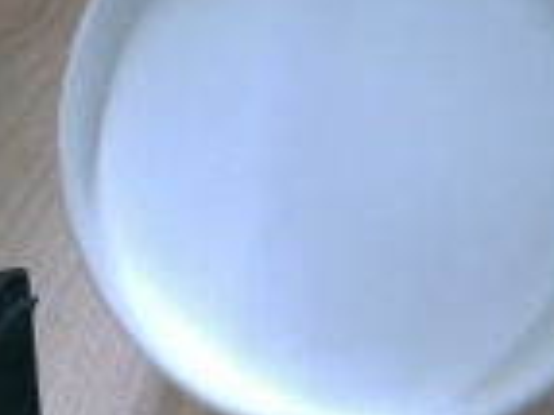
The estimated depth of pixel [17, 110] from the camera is 0.230 meters.
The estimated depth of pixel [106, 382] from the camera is 0.192 meters.
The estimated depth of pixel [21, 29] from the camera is 0.246 meters.
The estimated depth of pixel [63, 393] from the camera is 0.189 meters.
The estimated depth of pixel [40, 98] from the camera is 0.234 meters.
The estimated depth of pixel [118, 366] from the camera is 0.194 meters.
